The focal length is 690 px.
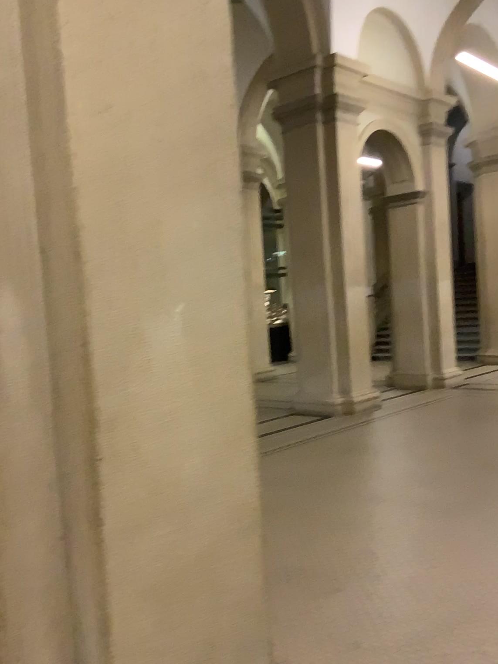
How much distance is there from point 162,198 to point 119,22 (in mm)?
397

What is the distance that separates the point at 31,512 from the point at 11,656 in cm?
31

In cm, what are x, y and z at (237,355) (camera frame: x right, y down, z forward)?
(-3, 6, 184)

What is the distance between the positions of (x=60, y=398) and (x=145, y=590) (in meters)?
0.48

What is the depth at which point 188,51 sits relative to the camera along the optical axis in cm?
171

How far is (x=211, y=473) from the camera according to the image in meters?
1.75

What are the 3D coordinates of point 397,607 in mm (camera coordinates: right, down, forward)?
(732, 1359, 3427)

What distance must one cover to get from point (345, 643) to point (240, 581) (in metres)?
1.55

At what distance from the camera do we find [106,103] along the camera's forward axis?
152 centimetres

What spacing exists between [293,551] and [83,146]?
328 cm

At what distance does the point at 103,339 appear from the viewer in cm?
151

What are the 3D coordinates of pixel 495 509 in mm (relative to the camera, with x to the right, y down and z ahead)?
(1663, 1197, 4705)

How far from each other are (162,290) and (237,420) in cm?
42

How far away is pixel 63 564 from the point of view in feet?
5.21

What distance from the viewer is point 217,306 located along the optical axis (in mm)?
1772

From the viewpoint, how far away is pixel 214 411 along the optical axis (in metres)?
1.76

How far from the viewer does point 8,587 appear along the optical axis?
1480mm

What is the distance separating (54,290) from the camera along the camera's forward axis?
1.54m
